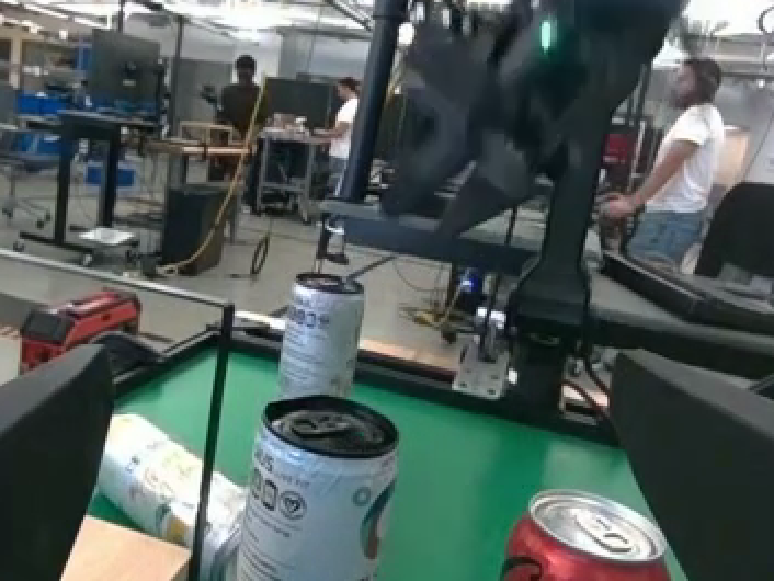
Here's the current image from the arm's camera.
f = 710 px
### For an arm entering from the left edge of the camera's view, which of the black-topped can near 325,443 or the red can near 584,579 is first in line?
(A) the red can
(B) the black-topped can
B

### Which side edge of the image does the black-topped can near 325,443 manage to be nearer to than the red can near 584,579, right or left?
(A) right
(B) left
B

### Printing this photo line by line beginning at the top, would the red can near 584,579 start printing later than the black-topped can near 325,443?
(A) yes
(B) no
A

